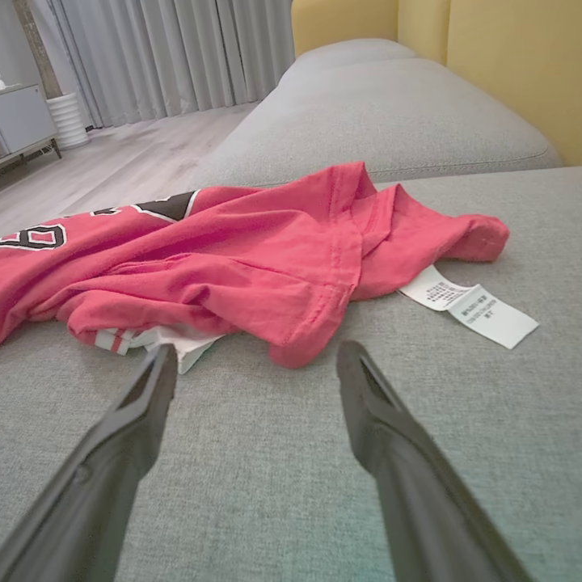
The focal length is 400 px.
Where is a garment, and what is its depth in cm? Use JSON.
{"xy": [216, 261], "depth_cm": 20.8}
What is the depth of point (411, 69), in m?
0.996
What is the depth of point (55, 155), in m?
2.992
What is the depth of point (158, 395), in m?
0.091
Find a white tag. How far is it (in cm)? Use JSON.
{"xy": [482, 312], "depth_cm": 19.8}
